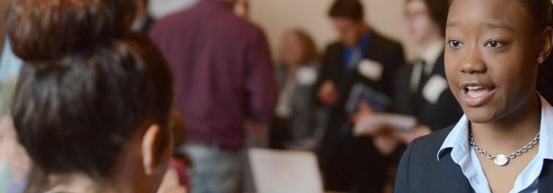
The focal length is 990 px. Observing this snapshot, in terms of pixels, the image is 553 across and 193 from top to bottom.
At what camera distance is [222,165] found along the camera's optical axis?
4265mm

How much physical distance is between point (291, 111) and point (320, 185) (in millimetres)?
3835

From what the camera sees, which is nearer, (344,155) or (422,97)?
(422,97)

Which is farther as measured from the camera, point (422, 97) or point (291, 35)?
point (291, 35)

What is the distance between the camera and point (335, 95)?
240 inches

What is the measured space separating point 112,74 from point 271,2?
24.7 ft

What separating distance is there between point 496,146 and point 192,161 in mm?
2912

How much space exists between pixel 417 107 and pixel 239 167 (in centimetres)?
99

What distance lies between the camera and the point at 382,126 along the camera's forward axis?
191 inches

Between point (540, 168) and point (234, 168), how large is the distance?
9.89 ft

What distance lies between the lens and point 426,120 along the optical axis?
3289 mm

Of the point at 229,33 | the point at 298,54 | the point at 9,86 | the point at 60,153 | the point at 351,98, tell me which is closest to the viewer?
the point at 60,153

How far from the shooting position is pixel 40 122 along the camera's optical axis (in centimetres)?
125

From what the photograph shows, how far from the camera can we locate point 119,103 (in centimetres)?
125

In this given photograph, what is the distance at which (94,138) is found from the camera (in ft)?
4.13

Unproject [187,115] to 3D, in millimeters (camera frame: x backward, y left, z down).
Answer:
(-4406, 393, 86)

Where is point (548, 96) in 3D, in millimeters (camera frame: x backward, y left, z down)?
(-1451, -399, -1)

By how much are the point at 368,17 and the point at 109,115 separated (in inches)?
281

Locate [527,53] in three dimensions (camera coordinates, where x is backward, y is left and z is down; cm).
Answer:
(-133, -34, -6)

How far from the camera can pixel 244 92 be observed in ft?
14.6

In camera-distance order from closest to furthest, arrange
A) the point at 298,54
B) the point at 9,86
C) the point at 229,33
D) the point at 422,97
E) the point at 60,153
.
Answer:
the point at 60,153, the point at 9,86, the point at 422,97, the point at 229,33, the point at 298,54

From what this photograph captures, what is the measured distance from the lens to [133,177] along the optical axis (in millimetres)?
1300

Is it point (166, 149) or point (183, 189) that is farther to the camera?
point (183, 189)
